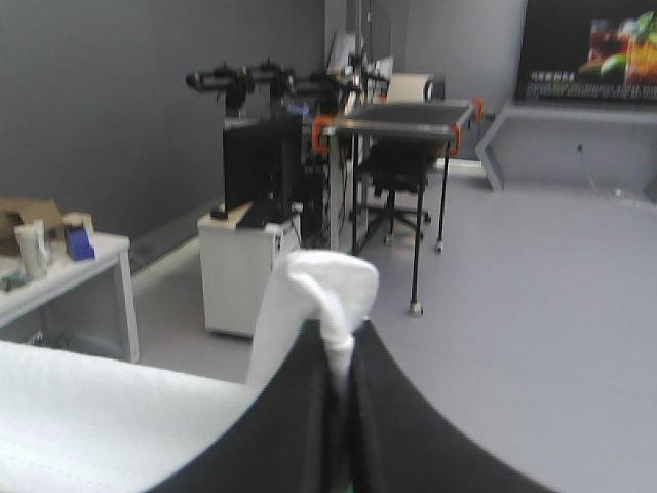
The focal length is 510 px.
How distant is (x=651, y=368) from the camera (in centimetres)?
232.7

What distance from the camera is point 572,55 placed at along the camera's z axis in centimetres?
421.5

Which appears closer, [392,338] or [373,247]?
[392,338]

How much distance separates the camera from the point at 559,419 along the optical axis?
2011 mm

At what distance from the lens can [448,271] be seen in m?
3.253

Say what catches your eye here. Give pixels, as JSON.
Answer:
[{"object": "T-shirt", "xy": [326, 288]}]

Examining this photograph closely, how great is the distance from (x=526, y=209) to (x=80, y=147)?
3491mm

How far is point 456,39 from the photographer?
14.931 feet

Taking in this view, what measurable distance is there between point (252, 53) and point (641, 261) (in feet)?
10.345

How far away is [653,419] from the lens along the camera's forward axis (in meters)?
2.014

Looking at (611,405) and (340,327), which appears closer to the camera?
(340,327)

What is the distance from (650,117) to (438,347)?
9.754ft

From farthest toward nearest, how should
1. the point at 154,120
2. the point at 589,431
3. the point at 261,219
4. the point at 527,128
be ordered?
1. the point at 527,128
2. the point at 154,120
3. the point at 261,219
4. the point at 589,431

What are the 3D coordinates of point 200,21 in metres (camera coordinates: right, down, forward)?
(-0.820, -1.305, 3.304)

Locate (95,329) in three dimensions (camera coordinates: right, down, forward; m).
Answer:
(-1.096, 0.504, 2.421)

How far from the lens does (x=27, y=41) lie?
7.294 feet

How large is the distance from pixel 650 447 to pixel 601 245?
81.02 inches

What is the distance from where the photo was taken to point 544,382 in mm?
2219
